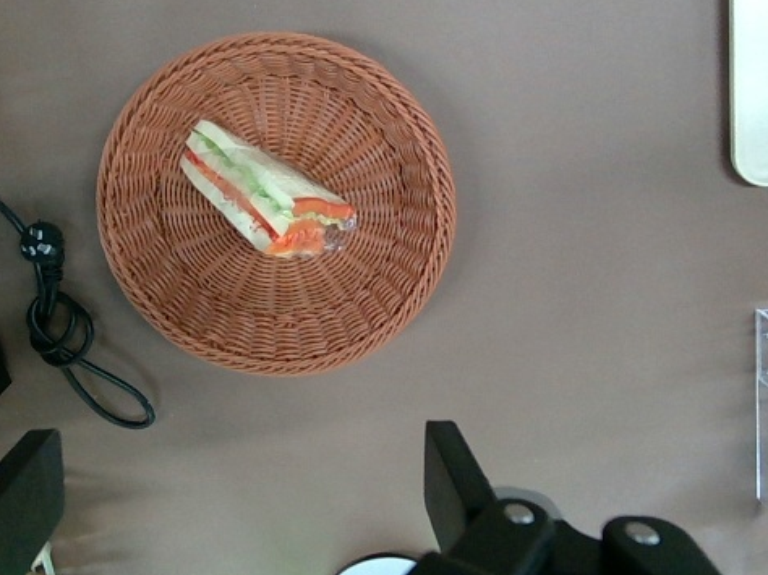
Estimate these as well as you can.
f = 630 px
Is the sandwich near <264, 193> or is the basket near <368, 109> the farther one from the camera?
The basket
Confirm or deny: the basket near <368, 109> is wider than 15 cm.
Yep
